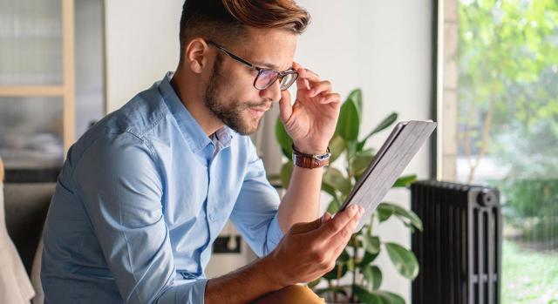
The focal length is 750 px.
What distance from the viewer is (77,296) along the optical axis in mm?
1519

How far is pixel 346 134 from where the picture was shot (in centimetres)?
321

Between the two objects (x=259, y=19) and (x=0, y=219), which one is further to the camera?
(x=0, y=219)

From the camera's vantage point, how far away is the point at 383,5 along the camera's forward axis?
3.75 m

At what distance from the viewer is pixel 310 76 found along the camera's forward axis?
5.59 feet

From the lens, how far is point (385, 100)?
378cm

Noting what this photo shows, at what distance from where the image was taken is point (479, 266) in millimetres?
3117

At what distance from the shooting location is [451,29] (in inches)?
147

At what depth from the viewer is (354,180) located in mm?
3498

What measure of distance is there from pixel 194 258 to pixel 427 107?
2373 millimetres

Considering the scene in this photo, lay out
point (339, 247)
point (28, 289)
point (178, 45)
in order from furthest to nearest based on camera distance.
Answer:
point (178, 45)
point (28, 289)
point (339, 247)

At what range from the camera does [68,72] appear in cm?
342

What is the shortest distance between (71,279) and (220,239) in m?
1.90

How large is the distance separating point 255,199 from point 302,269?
52 cm

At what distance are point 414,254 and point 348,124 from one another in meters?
0.80

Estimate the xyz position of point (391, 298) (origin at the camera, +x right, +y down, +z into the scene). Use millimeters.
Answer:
(485, 629, 3232)

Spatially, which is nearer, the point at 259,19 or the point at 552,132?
the point at 259,19

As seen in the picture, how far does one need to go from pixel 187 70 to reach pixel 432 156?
2457 millimetres

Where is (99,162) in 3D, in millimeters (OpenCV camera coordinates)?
(-336, 20, 1410)

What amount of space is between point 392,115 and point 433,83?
63cm

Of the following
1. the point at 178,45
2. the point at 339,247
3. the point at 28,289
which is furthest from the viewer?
the point at 178,45

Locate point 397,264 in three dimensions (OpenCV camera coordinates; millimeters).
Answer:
(499, 475, 3180)
